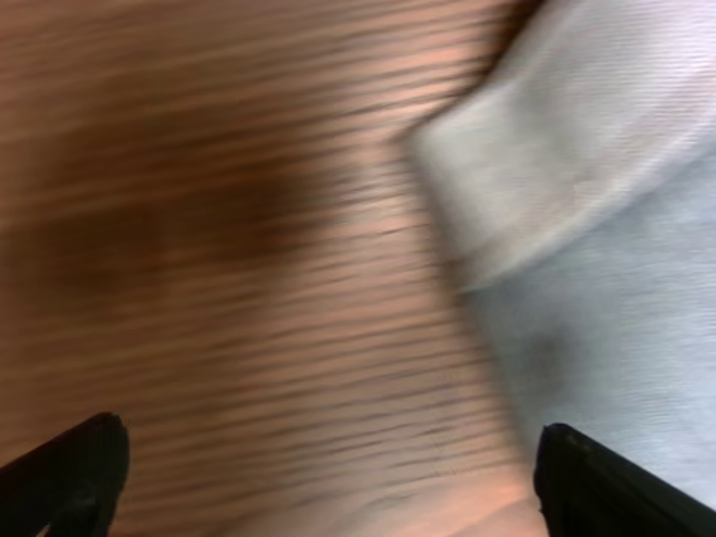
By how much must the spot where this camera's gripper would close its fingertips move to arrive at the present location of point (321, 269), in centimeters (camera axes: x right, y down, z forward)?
(-0.4, -3.4, 2.5)

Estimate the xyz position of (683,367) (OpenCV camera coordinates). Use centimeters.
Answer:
(9.0, 2.7, 13.7)

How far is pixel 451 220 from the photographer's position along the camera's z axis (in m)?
0.121

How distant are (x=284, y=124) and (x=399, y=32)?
33 mm

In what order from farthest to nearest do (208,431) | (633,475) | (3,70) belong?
(208,431)
(3,70)
(633,475)

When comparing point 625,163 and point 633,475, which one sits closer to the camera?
point 633,475

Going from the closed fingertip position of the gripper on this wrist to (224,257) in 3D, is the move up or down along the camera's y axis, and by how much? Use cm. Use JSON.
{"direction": "up", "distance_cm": 3.7}

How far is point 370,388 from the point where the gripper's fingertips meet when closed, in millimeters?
35

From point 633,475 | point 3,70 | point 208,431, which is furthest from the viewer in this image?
point 208,431

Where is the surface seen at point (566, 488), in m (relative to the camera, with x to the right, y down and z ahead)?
(0.036, 0.038, 0.086)

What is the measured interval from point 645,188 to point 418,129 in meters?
0.060

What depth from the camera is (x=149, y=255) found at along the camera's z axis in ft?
0.376

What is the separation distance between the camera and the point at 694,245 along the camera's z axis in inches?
5.08

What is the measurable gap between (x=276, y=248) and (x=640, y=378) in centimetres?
10.6

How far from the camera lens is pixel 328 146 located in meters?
0.114

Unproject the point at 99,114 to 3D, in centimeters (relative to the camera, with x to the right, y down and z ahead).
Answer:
(-5.9, -3.5, 10.7)

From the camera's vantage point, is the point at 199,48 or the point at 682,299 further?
the point at 682,299

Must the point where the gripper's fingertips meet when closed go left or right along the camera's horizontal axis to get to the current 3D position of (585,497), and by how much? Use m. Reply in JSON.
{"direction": "right", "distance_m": 0.042}

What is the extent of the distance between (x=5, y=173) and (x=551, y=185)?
13.0 cm

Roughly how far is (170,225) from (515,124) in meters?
0.086

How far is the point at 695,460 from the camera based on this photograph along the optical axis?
14.4 cm

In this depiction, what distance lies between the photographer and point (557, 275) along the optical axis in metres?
0.127

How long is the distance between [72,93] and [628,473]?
0.129m

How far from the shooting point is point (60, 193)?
0.359 ft

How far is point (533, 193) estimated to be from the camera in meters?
0.121

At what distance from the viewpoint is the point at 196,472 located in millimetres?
129

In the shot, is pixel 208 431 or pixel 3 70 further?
pixel 208 431
